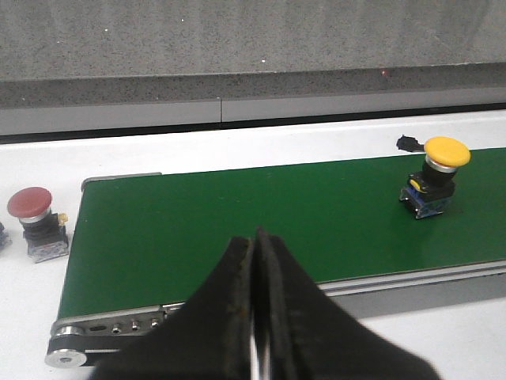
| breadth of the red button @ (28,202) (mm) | 37 |
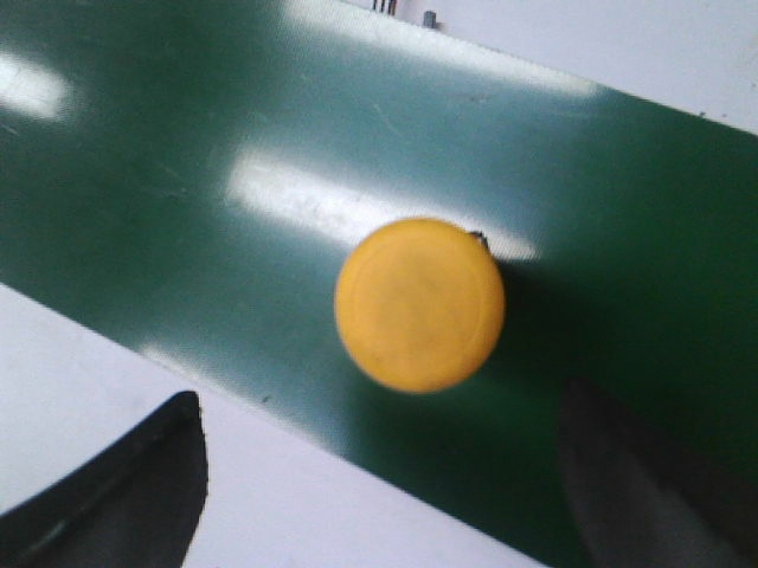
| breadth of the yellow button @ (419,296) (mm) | 37 |
